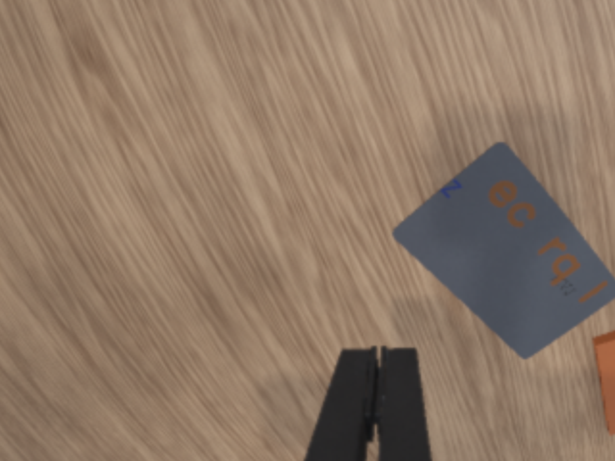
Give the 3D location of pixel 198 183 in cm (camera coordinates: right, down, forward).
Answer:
(-4.2, -1.8, 19.2)

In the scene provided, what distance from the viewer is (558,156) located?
162 millimetres

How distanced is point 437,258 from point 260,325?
81mm

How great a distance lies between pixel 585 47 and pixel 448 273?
0.099 meters

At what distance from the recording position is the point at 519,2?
143 millimetres

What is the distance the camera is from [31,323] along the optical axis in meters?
0.244

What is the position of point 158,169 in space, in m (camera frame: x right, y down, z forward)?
(-0.058, -0.024, 0.192)

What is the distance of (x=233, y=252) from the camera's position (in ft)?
0.666

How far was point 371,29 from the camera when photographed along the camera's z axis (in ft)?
0.514

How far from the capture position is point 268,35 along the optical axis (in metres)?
0.164

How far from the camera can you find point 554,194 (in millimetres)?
169

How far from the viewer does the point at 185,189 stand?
0.194 m
